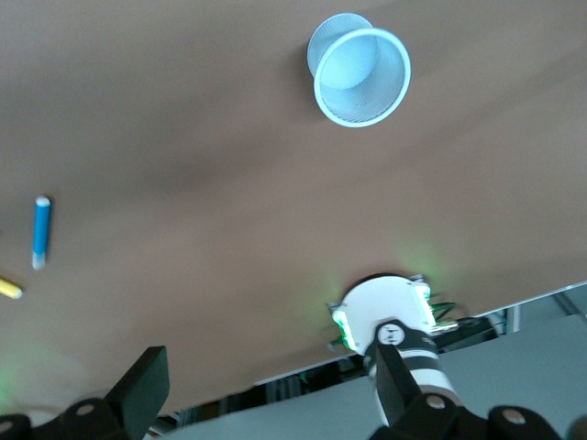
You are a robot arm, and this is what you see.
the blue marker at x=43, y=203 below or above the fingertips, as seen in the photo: above
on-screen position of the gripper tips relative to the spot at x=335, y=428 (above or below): above
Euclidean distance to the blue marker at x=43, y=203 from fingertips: 17.6 inches
